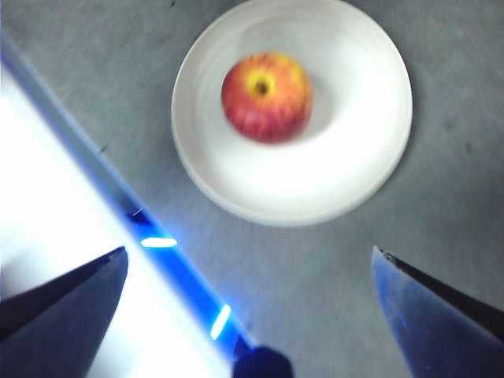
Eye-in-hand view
the plate seen at (x=305, y=180) lateral side	right
TCP correction for the apple seen at (x=266, y=88)	0.6 cm right; 4.7 cm up
the apple seen at (x=266, y=88) distance along gripper axis	14.8 cm
